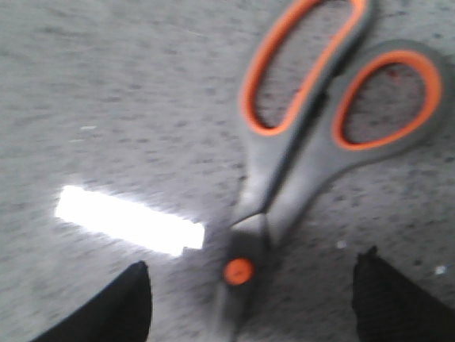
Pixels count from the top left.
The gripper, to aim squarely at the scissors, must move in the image up.
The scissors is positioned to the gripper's right.
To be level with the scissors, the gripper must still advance 1.7 in.
